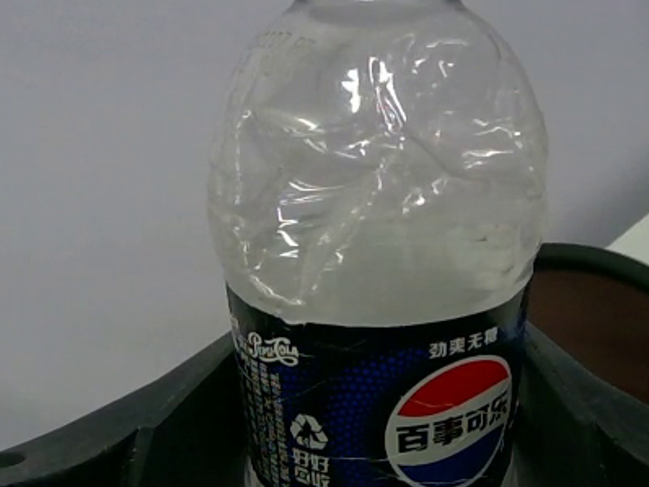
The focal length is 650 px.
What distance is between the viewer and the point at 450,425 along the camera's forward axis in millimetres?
103

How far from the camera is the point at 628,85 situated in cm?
47.9

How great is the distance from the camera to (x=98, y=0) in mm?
375

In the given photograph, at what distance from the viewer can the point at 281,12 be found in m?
0.398

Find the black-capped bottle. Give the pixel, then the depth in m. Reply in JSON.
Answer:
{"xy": [379, 347], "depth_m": 0.097}

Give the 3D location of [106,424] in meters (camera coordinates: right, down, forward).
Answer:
(-0.030, 0.025, 0.093)

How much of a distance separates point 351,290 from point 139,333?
44.4cm

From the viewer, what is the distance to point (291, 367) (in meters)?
0.102

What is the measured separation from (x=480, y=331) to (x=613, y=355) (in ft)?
0.660

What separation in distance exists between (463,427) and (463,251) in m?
0.030

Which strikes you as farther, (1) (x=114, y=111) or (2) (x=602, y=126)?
(2) (x=602, y=126)

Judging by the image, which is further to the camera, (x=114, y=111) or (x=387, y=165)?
(x=114, y=111)

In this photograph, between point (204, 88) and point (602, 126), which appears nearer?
point (204, 88)

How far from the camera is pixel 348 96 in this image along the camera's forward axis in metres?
0.096

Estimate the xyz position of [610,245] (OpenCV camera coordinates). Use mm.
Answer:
(252, 1, 542)

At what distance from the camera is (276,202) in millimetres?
100

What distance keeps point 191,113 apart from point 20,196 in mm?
119

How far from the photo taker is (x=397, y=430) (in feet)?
0.332
